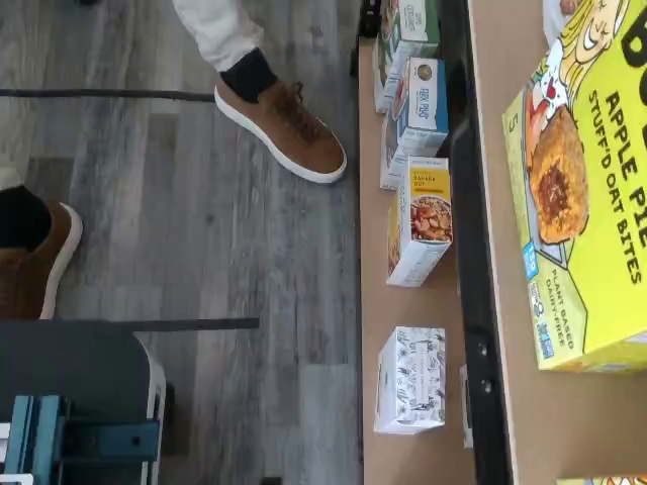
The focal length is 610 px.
Checking: how far is the spot at pixel (195, 50) from my camera right now? In cm, please. Just the number.
118.9
From this vantage point, how far off is the spot at pixel (170, 406)? In cm, please. Just the number.
98.7
distance camera the spot at pixel (224, 374)
In cm, please. Just the number.
100.4
Is distance camera to the spot at pixel (248, 368) smaller than 200cm?
Yes.
Tell me how far into the scene the spot at pixel (223, 170) sits, measured from the camera. In cm, please. Just the number.
111.0
Could you estimate how far the spot at pixel (229, 152) is from the camera? In cm, please. Just the number.
112.1
The spot at pixel (195, 423) is how far from the camera? In cm, please. Just the number.
98.0
